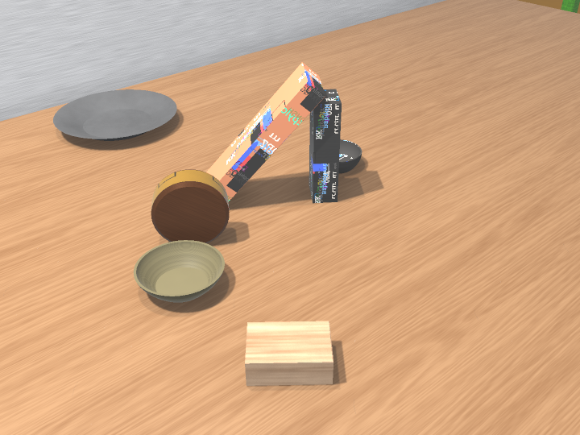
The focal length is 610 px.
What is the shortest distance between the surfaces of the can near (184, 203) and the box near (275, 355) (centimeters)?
15.9
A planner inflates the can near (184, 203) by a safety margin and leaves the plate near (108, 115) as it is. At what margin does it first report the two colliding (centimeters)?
23.1
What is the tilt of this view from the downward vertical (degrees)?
56
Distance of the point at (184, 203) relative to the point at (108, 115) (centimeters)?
40.6
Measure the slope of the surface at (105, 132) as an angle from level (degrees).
0
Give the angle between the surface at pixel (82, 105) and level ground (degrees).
27
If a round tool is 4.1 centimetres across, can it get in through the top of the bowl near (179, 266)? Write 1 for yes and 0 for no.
1
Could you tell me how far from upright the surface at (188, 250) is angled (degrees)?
35
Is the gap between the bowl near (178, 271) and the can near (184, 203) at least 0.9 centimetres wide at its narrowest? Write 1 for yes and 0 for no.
1
